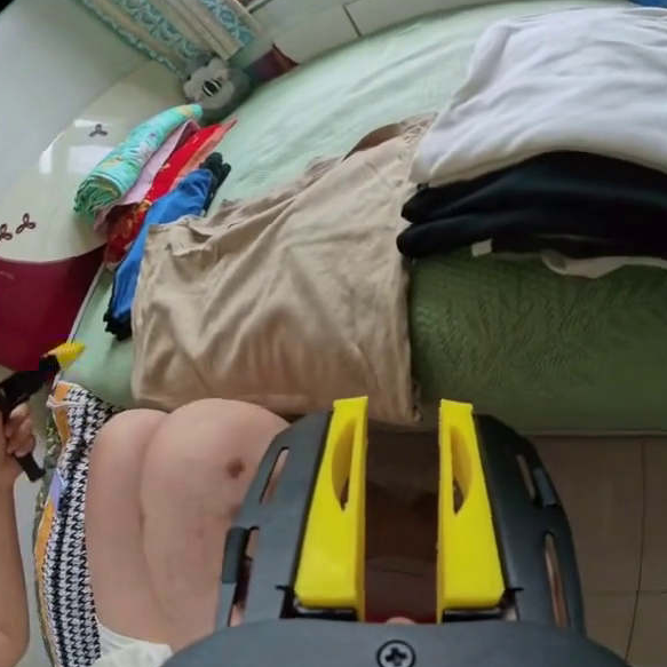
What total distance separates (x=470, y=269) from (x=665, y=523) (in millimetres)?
619

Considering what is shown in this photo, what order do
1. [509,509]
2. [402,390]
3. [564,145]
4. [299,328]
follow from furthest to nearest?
[299,328]
[402,390]
[564,145]
[509,509]

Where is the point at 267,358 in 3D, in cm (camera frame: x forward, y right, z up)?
(34.2, -7.1, -2.5)

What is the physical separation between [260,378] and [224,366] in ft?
0.19

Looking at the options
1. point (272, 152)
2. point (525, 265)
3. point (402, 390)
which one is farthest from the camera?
point (272, 152)

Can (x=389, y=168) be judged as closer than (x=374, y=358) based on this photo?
No

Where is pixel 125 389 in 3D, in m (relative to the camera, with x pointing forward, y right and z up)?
(0.635, -0.462, -0.094)

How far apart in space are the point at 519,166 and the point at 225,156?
3.070 ft

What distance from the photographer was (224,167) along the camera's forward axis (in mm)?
706

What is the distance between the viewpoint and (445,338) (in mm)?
225

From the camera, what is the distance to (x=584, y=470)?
43.7 cm

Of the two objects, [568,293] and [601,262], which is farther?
[568,293]

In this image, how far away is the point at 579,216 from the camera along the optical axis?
0.444 ft

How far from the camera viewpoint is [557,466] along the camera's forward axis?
1.550 ft

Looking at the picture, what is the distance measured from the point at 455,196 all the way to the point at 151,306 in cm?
51.7

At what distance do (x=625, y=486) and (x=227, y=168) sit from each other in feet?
3.53

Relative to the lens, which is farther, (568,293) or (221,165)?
(221,165)

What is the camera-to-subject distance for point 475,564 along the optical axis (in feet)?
0.17

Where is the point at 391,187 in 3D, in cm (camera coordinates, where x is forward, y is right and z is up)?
(31.2, 5.2, 15.0)

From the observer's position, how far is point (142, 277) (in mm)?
601

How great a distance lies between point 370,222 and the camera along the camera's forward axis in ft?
0.98

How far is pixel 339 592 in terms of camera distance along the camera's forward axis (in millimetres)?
51

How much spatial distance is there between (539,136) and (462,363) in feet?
0.53
